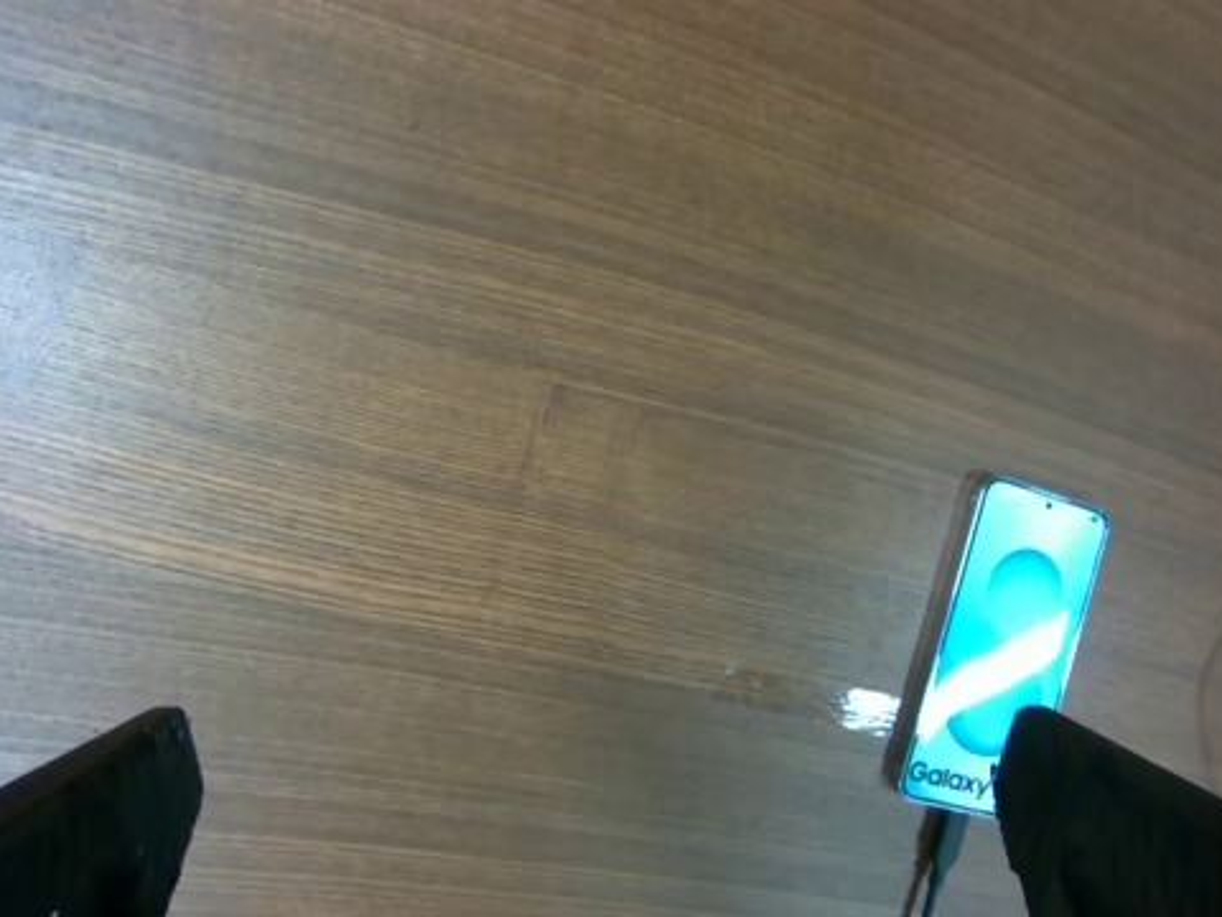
Q1. How long is the phone, measured along its longest visible side?
A1. About 5.8 inches.

Q2. If I'm looking through this camera, how far away is the phone?
A2. Around 14.4 inches.

